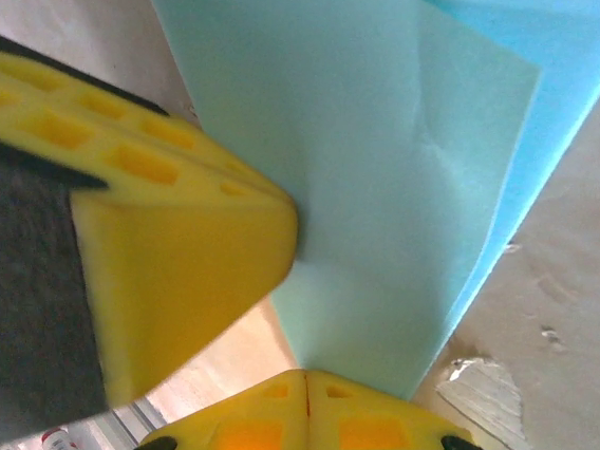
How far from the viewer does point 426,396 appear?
7.1 centimetres

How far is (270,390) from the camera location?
0.262 feet

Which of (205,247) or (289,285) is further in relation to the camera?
(289,285)

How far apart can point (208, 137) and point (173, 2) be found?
0.092 feet

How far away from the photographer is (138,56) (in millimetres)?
102

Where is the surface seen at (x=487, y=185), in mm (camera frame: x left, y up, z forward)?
(-25, 5, 54)

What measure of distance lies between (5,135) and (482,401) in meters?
0.08

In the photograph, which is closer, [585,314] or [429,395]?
[585,314]

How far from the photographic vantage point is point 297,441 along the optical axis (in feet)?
0.20

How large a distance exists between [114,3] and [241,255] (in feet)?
0.26

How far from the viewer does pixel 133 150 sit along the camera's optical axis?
65 millimetres

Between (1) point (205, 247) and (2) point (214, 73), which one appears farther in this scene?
(2) point (214, 73)

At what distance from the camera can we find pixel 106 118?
7.1 centimetres

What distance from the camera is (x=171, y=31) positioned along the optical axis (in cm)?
8.9

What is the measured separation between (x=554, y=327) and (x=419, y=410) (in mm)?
28

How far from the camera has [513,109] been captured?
0.163 feet

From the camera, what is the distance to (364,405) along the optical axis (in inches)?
2.86

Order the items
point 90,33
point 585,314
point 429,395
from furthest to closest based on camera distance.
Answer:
point 90,33 > point 429,395 > point 585,314

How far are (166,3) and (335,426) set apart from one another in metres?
0.09

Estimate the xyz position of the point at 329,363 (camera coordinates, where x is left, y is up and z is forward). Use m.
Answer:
(-0.006, -0.029, 0.086)

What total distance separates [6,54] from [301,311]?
73mm

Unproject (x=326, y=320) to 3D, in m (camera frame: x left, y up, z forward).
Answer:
(-0.005, -0.019, 0.082)

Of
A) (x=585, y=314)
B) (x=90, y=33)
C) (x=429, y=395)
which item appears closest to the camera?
(x=585, y=314)
